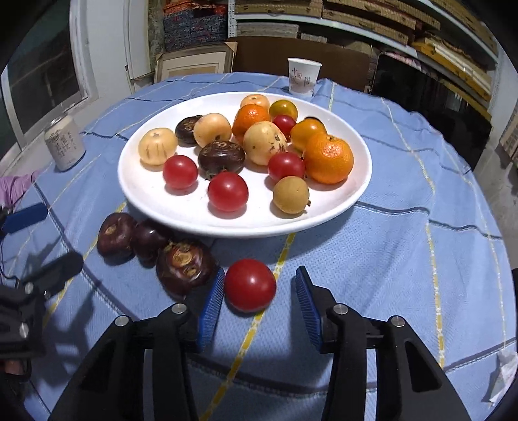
Query: Consider two claims. First: the tan round fruit near [159, 143] is farther from the lens than the red tomato near [251, 285]. Second: the red tomato near [251, 285] is farther from the lens than the tan round fruit near [159, 143]. Which one is wrong, the second claim or the first claim?
Result: the second claim
Query: Sliding the tan round fruit near [159, 143] straight sideways out of the frame, which way is the shorter trip, left or right?
Result: left
Query: Which half of the picture (right or left) would you mask so that the tan round fruit near [159, 143] stays visible?
Result: right
